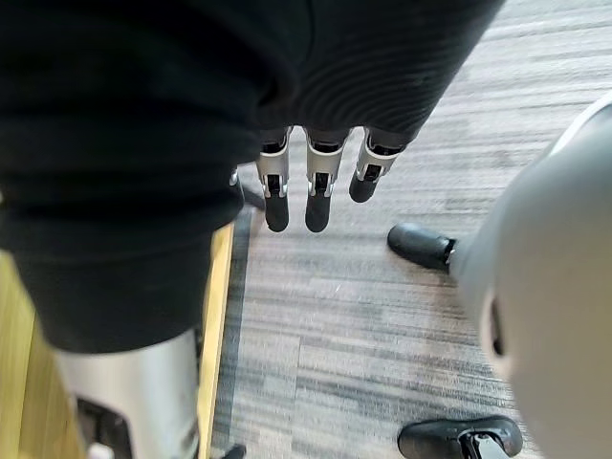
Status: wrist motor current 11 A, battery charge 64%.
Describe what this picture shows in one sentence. A close-up wrist-camera view shows robotic fingers with black tips and dark sleeve-like coverings above a grey streaked floor, with a yellowish wooden surface at the left.
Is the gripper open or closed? Open
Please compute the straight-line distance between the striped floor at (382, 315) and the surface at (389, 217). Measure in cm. 18.5 cm
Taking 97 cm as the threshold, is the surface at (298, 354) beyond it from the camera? No
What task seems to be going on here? No clear task is visible; the robot hand seems to be idle and holding nothing.
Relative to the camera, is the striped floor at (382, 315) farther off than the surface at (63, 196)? Yes
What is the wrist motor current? 11 A
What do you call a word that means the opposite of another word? An antonym
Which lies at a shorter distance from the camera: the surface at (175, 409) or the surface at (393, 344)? The surface at (175, 409)
